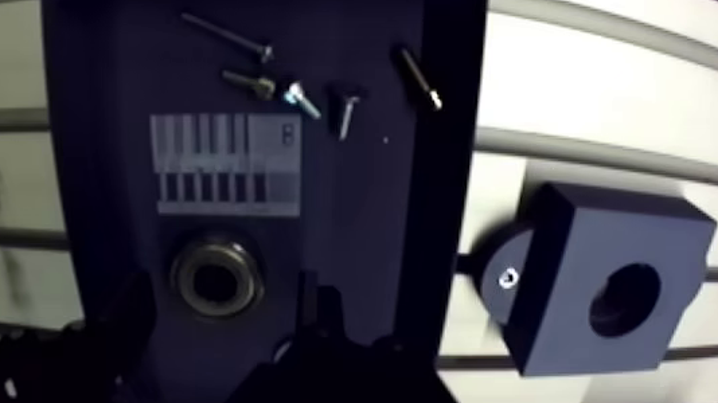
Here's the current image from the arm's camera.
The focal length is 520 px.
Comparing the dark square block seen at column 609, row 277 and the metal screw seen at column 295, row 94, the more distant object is the dark square block.
